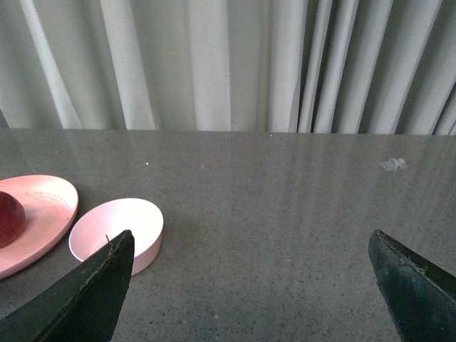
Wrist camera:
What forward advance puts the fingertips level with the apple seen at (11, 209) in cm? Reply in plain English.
The forward offset of the apple seen at (11, 209) from the gripper's fingertips along the gripper's pointing direction is 24.6cm.
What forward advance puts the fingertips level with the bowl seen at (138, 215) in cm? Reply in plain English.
The forward offset of the bowl seen at (138, 215) from the gripper's fingertips along the gripper's pointing direction is 26.3cm.
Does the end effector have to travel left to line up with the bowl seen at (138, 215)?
Yes.
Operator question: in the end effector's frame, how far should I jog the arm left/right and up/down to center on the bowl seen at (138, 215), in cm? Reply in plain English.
The alignment correction needed for the bowl seen at (138, 215) in the end effector's frame is 14.4cm left and 19.9cm down.
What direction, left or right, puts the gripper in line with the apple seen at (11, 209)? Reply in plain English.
The apple seen at (11, 209) is positioned to the gripper's left.
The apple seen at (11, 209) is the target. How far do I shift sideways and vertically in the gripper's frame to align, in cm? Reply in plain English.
The in-plane displacement from the gripper axis to the apple seen at (11, 209) amounts to 31.9cm left and 17.6cm down.
